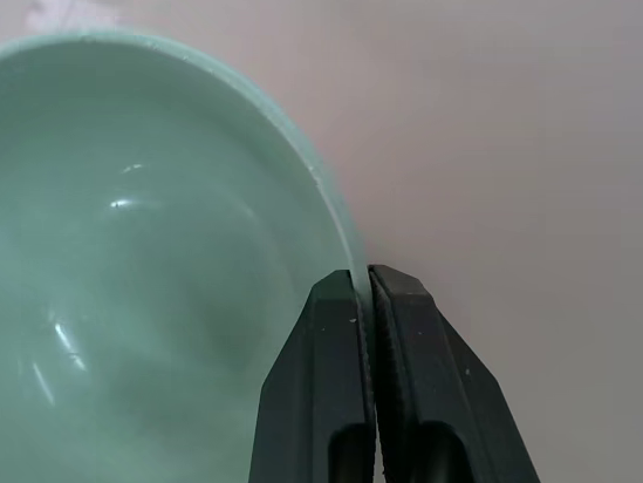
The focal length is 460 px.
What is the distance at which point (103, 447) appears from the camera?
138 mm

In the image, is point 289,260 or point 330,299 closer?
point 330,299

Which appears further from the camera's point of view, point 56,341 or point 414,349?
point 56,341

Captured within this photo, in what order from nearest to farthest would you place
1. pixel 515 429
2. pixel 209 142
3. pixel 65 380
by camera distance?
pixel 515 429, pixel 209 142, pixel 65 380

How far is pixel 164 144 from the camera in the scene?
11.9 cm

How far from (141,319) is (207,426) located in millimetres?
37

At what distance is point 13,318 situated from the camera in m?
0.138

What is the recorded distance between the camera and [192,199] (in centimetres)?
12.6

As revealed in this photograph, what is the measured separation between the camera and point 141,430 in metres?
0.138

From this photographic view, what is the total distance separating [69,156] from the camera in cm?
12.5

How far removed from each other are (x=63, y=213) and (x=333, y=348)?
10.4cm

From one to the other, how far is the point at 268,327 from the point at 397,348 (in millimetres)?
65

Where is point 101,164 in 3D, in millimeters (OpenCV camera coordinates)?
(-61, -21, 127)

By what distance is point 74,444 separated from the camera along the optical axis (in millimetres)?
138

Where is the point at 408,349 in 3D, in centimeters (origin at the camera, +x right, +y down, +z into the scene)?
(1.3, 1.6, 6.7)

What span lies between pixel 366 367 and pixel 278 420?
0.014 metres

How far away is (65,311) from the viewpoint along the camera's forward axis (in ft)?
0.459

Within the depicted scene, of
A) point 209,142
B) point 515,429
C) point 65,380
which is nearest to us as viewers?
point 515,429

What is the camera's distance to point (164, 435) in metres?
0.137

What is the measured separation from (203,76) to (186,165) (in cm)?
3.7

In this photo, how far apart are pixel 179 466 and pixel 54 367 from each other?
0.161 ft

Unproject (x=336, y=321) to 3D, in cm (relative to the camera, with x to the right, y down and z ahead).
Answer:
(0.2, 1.3, 7.3)

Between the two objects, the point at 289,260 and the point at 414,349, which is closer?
the point at 414,349
